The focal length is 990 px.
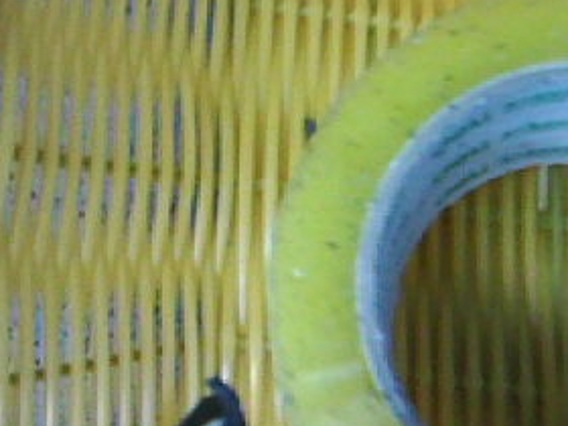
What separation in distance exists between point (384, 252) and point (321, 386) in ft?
0.086

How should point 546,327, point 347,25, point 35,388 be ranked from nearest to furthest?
point 35,388
point 546,327
point 347,25

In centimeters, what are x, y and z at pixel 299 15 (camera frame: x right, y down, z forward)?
(0.4, -4.7, 23.9)

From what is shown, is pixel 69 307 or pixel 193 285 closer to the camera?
pixel 69 307

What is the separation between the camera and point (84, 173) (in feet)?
0.678

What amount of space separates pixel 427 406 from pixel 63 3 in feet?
0.371

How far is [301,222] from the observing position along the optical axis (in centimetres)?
17.5

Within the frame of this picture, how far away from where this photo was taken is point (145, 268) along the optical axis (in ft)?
0.703

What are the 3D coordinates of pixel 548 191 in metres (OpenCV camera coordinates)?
(0.061, -0.005, 0.224)

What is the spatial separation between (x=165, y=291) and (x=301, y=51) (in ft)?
0.215

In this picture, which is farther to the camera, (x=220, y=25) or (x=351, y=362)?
(x=220, y=25)

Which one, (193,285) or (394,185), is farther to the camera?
(193,285)

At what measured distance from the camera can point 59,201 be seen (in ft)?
0.660

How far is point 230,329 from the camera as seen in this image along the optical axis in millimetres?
224

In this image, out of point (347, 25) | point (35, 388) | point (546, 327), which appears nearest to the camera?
point (35, 388)

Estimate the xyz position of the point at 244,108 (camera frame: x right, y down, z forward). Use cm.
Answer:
(-0.9, -2.4, 23.4)

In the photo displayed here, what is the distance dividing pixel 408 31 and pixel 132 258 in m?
0.083

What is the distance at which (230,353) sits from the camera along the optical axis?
0.731ft

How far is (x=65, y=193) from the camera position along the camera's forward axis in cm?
20.2

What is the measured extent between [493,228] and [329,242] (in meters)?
0.065

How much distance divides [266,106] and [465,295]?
2.52 inches

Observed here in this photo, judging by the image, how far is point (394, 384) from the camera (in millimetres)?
166

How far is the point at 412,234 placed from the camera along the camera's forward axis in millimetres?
189
